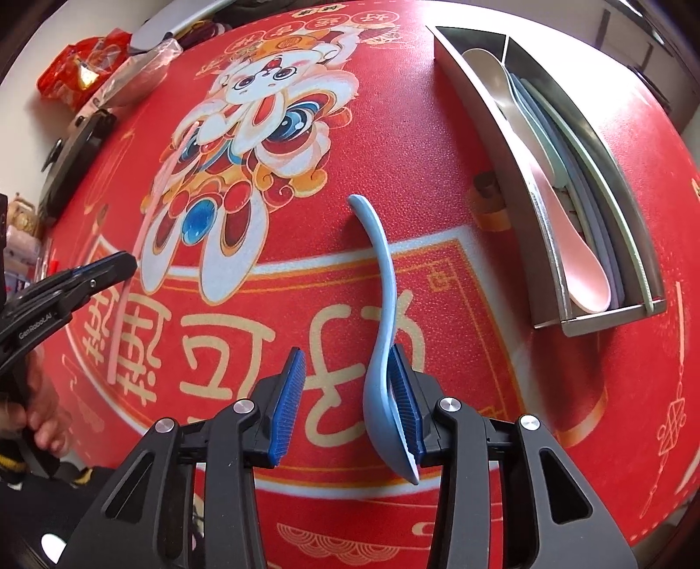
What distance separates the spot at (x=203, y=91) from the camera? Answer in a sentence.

Measured from the camera, the spot at (x=203, y=91) is 24.8 centimeters away.

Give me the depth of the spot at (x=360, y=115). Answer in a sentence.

The distance from the camera to the spot at (x=360, y=115) is 17.7 centimeters.

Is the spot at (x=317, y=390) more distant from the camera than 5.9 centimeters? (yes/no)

Yes

